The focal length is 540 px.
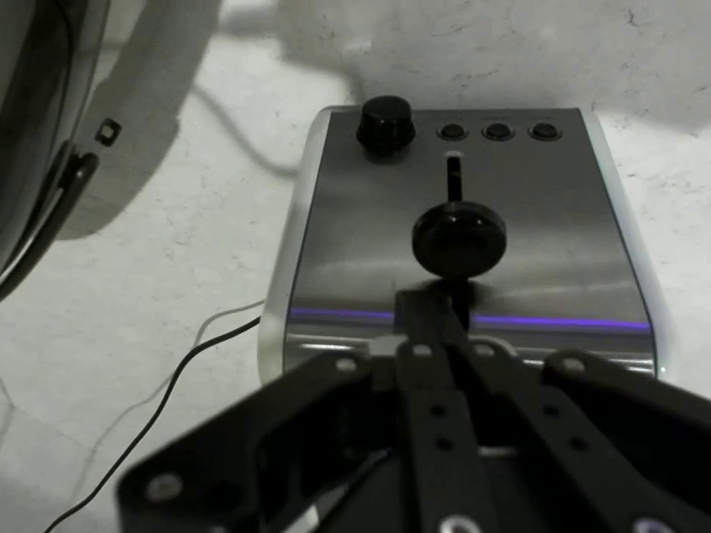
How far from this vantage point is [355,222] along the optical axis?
0.773 feet

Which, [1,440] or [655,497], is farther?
[1,440]

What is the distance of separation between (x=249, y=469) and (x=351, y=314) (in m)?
0.12

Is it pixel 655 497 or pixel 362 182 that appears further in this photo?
pixel 362 182

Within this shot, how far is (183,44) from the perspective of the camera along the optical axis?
30.4cm

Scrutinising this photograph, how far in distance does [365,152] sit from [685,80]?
0.18 meters

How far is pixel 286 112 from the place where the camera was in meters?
0.33

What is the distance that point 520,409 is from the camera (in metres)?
0.10

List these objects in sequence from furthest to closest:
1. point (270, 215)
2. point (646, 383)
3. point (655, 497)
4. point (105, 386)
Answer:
point (105, 386)
point (270, 215)
point (646, 383)
point (655, 497)

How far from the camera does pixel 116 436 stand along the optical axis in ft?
2.34

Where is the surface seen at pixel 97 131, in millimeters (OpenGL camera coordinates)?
(-144, 76, -295)

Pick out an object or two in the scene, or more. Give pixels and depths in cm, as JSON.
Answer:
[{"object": "lever", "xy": [459, 241], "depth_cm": 19.1}]

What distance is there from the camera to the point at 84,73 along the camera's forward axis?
0.17 m

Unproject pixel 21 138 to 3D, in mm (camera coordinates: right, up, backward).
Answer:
(-102, 39, -159)

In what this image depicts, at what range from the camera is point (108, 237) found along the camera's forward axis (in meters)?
0.43

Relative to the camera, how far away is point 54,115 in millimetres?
164

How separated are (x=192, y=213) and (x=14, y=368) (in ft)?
1.24

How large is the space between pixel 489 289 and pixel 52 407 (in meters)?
0.66
